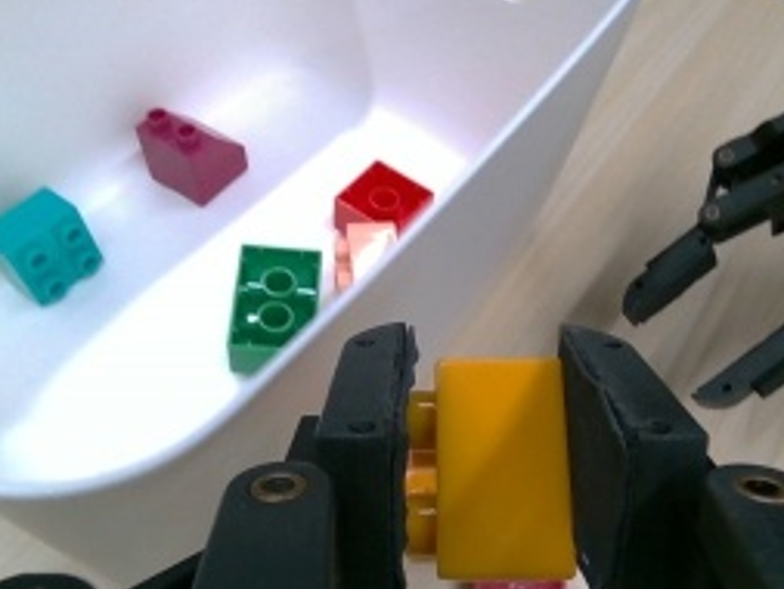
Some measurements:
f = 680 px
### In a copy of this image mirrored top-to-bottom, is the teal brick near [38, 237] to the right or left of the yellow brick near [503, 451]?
left

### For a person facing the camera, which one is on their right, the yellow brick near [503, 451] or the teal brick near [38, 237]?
the teal brick

